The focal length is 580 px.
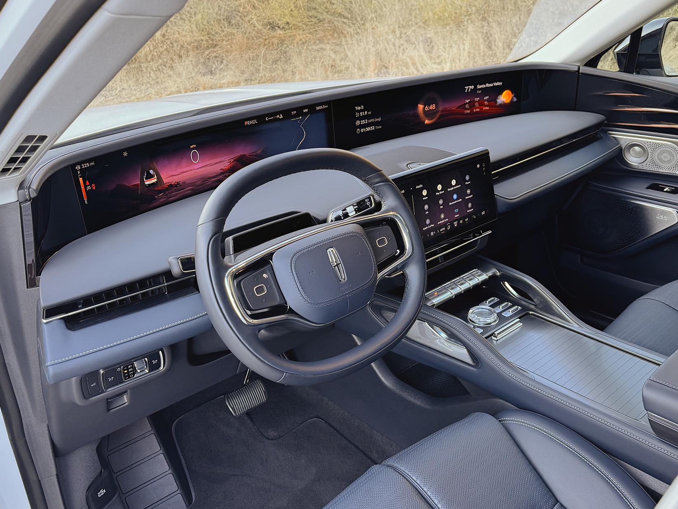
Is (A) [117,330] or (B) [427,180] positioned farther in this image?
(B) [427,180]

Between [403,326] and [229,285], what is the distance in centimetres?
39

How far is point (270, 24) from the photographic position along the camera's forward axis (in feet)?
7.86

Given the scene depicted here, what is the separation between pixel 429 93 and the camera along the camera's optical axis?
2.28 meters

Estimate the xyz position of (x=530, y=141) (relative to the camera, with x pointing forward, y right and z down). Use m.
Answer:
(2.18, 0.73, -0.43)

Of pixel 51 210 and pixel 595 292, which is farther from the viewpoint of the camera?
pixel 595 292

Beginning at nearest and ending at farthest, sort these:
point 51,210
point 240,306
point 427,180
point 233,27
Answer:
point 240,306 → point 51,210 → point 427,180 → point 233,27

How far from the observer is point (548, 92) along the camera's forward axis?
104 inches

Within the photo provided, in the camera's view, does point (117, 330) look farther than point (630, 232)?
No

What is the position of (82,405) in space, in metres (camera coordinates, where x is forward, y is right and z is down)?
(1.48, -0.64, 0.38)

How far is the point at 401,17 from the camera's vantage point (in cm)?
292

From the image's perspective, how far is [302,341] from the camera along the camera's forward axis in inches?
72.9

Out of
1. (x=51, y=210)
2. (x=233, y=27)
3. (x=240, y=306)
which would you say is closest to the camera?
(x=240, y=306)

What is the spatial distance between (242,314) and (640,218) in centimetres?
190

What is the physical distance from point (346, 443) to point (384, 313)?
742 millimetres

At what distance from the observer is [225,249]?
3.95ft

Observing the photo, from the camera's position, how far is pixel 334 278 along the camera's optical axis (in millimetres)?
1186

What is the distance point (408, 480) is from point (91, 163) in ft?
3.45

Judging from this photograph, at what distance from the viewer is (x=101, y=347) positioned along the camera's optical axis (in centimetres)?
126

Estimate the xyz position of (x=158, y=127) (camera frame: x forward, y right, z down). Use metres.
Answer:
(1.56, -0.48, -0.34)

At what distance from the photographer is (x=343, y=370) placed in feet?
3.86

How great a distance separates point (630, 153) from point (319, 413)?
1706 mm

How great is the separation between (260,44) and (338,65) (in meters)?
0.32
